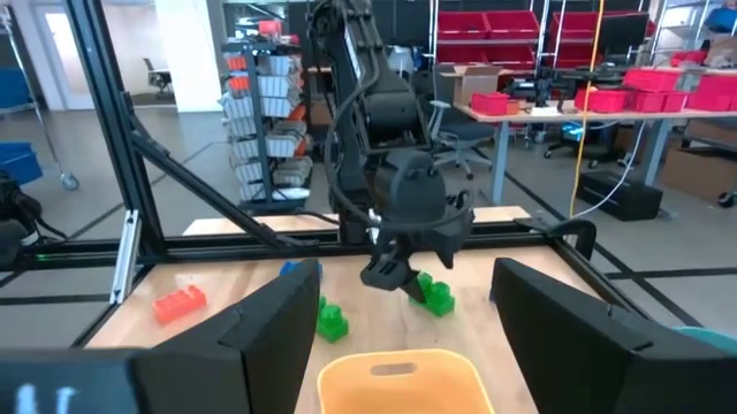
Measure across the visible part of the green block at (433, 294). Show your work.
Real span: about 4.4 cm
Endpoints: (426, 309), (441, 281)
Span in the image = sqrt((441 - 426)^2 + (309 - 281)^2) = 32 px
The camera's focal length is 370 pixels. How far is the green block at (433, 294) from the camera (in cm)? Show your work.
Depth = focal length * real span / span in the image = 370 * 4.4 / 32 = 50.9 cm
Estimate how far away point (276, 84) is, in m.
2.53
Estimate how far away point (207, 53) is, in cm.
471.3
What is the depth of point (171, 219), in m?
2.60
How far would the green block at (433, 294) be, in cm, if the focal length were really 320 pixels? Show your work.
Depth = focal length * real span / span in the image = 320 * 4.4 / 32 = 44.0 cm
